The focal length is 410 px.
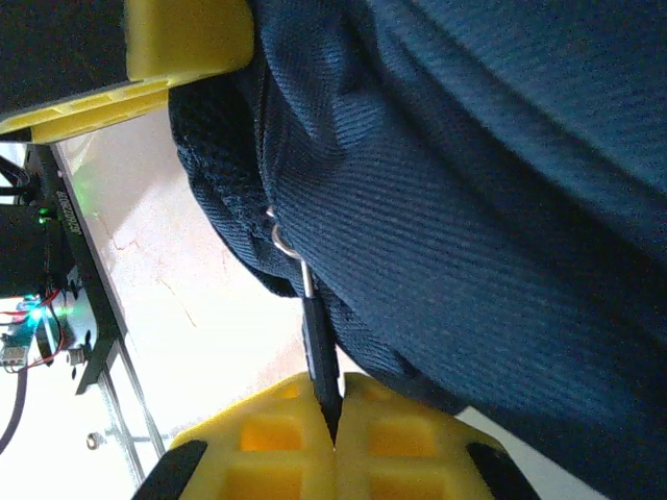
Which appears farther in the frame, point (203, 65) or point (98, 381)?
point (98, 381)

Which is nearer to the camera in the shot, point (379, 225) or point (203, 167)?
point (379, 225)

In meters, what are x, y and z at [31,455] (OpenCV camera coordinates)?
(-0.262, 0.180, 0.355)

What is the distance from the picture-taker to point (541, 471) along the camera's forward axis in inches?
3.27

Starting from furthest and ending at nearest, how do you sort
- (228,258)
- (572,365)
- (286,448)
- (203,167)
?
1. (228,258)
2. (203,167)
3. (286,448)
4. (572,365)

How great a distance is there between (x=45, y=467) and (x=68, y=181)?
23.0 centimetres

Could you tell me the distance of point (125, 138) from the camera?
0.22 meters

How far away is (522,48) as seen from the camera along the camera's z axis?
0.182ft

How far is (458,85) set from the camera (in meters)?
0.06

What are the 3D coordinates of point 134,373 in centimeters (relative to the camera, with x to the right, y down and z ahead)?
(-10.3, 6.4, 21.2)

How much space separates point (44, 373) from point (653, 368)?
1.290ft

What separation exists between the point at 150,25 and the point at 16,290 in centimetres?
24.6

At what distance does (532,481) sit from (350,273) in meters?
0.06

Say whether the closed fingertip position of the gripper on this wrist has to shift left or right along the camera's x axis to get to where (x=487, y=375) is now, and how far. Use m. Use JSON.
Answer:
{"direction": "right", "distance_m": 0.020}

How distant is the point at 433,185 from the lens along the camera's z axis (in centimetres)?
6.3

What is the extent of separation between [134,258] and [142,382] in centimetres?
6.3

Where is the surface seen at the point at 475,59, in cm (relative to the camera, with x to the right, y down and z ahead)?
(2.1, -2.8, 6.0)

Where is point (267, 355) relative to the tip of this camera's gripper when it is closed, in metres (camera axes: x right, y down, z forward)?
(-0.023, 0.003, 0.046)

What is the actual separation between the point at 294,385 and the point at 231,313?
7.6cm

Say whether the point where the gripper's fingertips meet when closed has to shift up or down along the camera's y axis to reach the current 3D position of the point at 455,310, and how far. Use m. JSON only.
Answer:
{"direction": "up", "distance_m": 0.025}

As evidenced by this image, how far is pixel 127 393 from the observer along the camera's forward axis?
0.22 meters

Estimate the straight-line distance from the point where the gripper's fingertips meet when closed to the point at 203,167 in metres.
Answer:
0.07

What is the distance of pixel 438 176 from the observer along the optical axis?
0.06 meters

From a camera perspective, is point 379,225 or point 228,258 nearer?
point 379,225

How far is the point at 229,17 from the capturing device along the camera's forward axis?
9.6 centimetres

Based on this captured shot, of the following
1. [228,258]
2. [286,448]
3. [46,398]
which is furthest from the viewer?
[46,398]

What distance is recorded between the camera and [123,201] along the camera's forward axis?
8.69 inches
